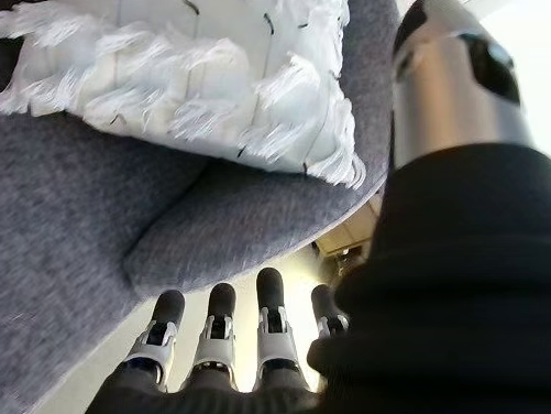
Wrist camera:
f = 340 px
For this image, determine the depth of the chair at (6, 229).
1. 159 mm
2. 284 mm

2

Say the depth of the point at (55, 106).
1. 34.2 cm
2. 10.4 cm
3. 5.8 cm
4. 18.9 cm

1

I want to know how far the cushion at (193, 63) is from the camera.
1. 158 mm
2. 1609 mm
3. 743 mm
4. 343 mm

4

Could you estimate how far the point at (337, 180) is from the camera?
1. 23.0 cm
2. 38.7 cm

2

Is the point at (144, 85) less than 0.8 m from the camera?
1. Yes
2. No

1

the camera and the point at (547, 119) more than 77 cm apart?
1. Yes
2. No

1

